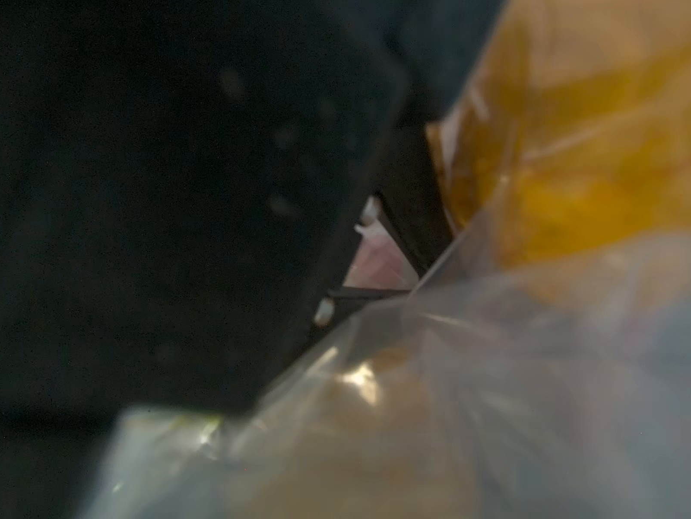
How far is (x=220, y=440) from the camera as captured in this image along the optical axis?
0.317ft

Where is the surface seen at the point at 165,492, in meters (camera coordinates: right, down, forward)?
(-0.088, 0.107, 0.148)

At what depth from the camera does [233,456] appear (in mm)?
81

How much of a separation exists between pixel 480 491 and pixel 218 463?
0.072 metres

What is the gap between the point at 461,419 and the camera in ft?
0.316

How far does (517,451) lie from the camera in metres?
0.084

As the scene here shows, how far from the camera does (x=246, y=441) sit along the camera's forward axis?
9.0 centimetres

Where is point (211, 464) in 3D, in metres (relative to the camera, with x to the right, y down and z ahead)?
(-0.032, 0.045, 0.071)

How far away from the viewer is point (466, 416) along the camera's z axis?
0.313ft

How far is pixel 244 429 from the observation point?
0.088 metres

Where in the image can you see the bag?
(531, 382)

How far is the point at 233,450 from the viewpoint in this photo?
81 millimetres
